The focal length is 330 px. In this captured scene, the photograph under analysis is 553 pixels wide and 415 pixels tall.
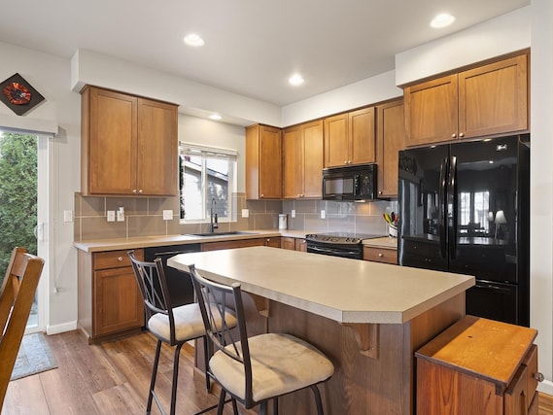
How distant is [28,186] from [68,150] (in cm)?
50

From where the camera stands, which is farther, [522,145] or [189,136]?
[189,136]

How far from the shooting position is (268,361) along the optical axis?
134 cm

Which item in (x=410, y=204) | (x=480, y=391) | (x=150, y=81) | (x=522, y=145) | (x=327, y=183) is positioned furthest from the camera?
(x=327, y=183)

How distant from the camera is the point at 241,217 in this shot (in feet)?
15.7

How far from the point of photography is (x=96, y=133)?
10.4ft

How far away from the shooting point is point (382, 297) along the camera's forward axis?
1207 mm

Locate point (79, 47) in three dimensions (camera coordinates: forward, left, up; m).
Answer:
(2.99, 1.79, 1.46)

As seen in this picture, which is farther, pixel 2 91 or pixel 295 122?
pixel 295 122

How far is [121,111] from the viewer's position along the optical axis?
329 cm

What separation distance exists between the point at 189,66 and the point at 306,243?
2341 mm

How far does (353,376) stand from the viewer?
139 centimetres

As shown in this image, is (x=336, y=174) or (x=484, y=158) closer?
(x=484, y=158)

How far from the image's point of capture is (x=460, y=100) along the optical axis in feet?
8.91

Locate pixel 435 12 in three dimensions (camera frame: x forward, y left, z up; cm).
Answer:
(243, -118, 145)

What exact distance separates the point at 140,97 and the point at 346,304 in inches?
126

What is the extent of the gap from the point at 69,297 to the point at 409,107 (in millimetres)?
3775

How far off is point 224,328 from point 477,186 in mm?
2158

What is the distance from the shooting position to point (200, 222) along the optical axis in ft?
14.2

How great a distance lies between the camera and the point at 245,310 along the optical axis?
1988mm

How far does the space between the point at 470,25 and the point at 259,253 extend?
2.46 m

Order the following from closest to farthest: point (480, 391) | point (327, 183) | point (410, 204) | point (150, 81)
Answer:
point (480, 391), point (410, 204), point (150, 81), point (327, 183)

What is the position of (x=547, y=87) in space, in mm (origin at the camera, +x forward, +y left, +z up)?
(2182, -1814, 799)
